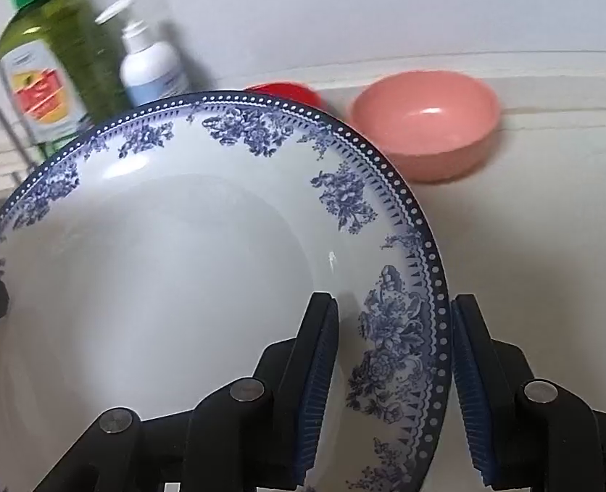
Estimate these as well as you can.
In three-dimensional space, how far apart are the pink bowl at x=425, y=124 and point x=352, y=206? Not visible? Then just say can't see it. Approximately 281 millimetres.
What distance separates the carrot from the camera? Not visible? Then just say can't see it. can't see it
